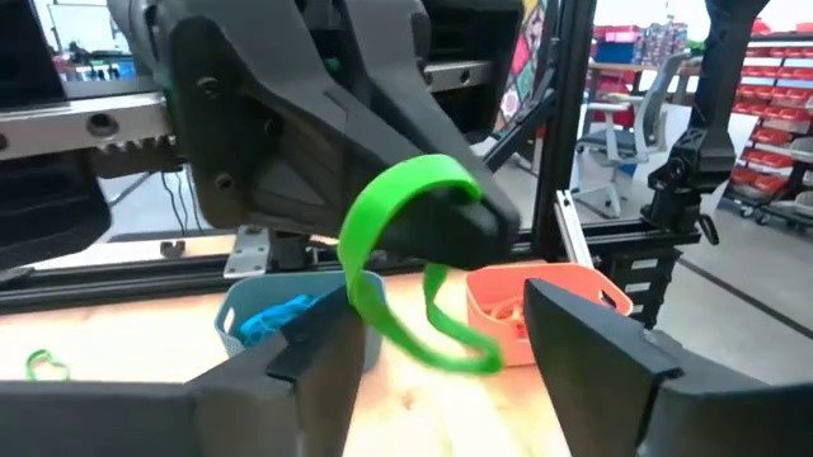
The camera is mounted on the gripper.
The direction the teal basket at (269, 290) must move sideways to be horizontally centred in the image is right.
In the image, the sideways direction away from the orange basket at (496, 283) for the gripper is left.
